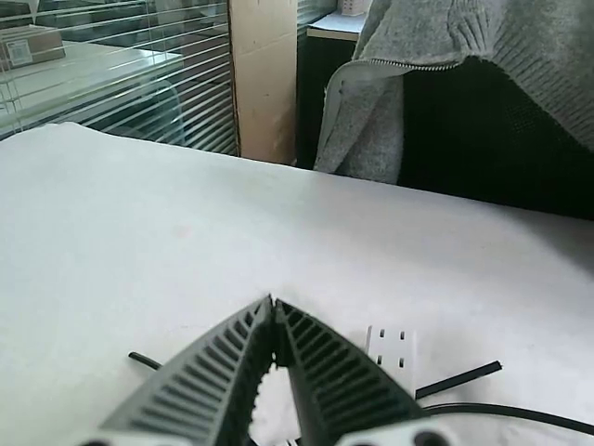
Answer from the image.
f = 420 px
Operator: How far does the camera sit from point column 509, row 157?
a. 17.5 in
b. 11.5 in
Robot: a. 17.5 in
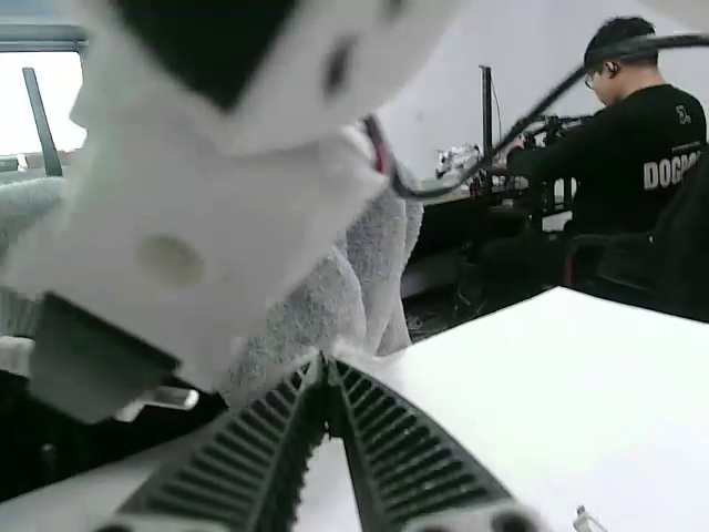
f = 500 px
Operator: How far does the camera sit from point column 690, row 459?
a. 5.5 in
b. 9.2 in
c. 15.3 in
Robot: c. 15.3 in
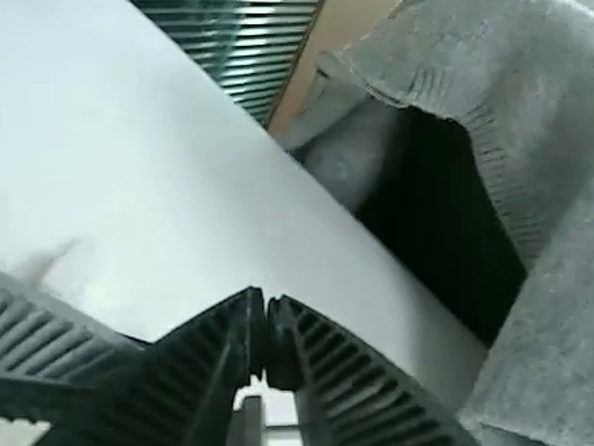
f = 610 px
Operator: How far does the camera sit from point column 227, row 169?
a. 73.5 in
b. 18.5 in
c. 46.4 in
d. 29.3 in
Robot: b. 18.5 in
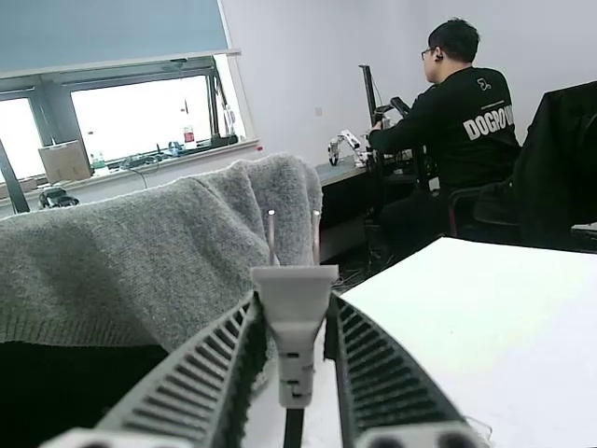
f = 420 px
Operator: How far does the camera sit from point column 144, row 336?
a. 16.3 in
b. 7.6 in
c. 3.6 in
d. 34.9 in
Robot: a. 16.3 in
